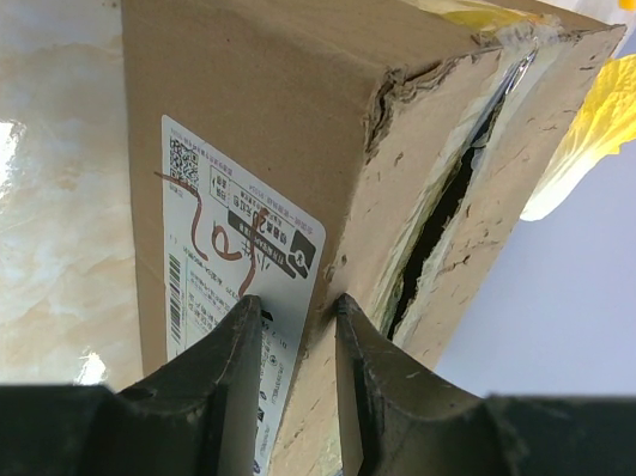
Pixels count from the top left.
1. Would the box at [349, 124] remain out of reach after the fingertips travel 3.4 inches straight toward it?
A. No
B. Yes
A
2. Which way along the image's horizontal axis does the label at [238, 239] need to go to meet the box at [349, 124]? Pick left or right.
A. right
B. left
A
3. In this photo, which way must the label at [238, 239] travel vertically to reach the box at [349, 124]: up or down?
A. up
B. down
A
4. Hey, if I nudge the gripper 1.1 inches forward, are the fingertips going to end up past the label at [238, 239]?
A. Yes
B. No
A
